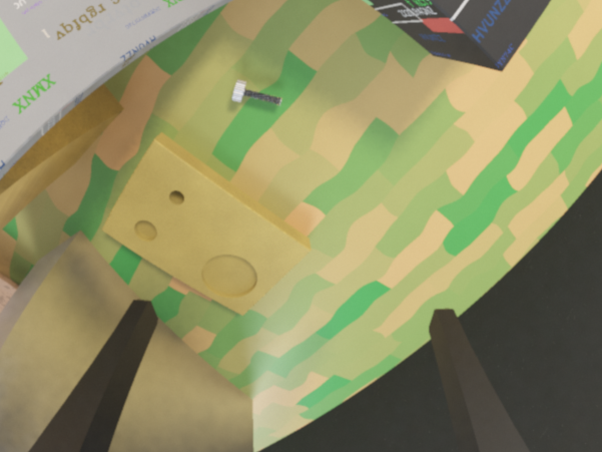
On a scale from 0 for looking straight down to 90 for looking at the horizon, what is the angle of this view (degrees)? 32
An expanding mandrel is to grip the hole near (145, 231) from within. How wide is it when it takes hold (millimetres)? 13
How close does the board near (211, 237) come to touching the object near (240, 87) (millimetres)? 34
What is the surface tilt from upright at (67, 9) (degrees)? 43
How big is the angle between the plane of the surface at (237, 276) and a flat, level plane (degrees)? 0
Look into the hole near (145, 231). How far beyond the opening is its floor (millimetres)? 5
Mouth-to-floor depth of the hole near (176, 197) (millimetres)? 10
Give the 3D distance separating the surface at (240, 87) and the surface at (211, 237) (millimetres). 75
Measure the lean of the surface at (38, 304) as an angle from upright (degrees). 0
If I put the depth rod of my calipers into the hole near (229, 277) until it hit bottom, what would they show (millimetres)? 4
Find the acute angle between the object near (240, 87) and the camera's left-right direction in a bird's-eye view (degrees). 17
